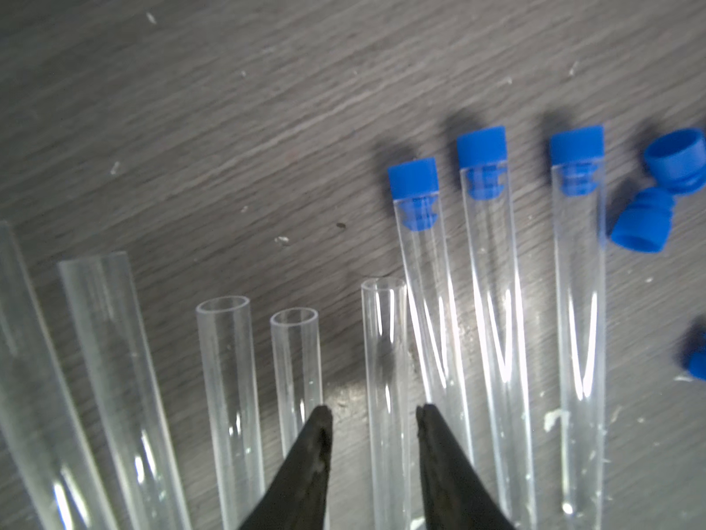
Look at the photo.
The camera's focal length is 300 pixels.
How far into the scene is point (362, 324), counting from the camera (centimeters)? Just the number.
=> 11
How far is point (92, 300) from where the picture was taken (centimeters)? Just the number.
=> 10
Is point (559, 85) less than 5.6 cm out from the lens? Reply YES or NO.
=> NO
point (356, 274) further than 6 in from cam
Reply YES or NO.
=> NO
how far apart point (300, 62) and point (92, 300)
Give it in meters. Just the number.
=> 0.10
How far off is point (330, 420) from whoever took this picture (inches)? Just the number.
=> 4
